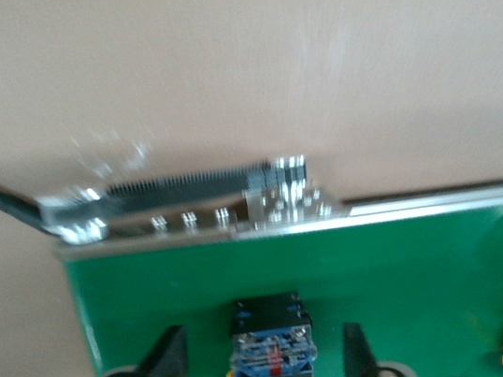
The yellow-capped button at 271,349 sideways from the fingers: how far?
right by 0.3 centimetres

How far away from the viewer does the yellow-capped button at 271,349 sit?
around 15.6 centimetres

